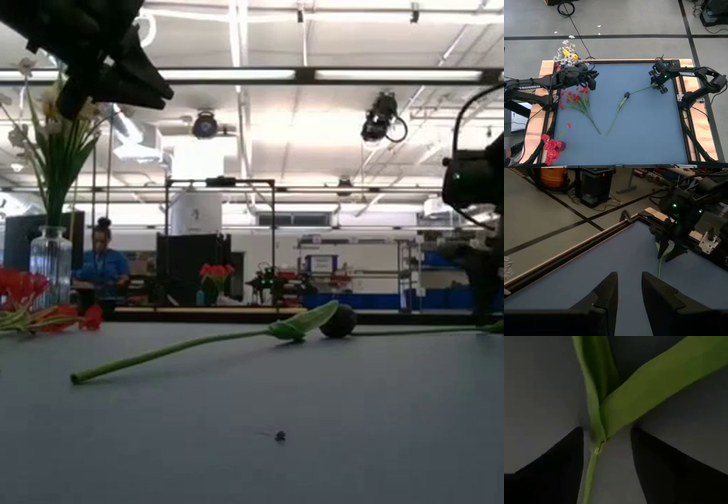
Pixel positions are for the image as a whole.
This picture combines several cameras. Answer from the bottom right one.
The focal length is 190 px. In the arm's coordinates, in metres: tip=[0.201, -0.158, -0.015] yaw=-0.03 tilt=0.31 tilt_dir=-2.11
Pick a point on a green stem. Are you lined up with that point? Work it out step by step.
Green stem: pixel (593, 412)
Going straight down, the gripper lands at: (610, 433)
Gap right in the picture ≈ -0.010 m
Gap up in the picture ≈ 0.020 m
Picture right, in the arm's axes = (cos(yaw), sin(yaw)) = (cos(-0.03), sin(-0.03)) = (1.000, -0.030)
Picture up, in the arm's axes = (-sin(yaw), cos(yaw)) = (0.030, 1.000)
Move = gap right × picture right + gap up × picture up = -0.010 × (1.000, -0.030) + 0.020 × (0.030, 1.000) = (-0.009, 0.020) m
New position = tip + move = (0.201, -0.158) + (-0.009, 0.020) = (0.192, -0.138) m
Length of the move = √((-0.009)² + 0.020²) = 0.022 m
Lined up (within 0.02 m)? 0.022 ≥ 0.02, so no
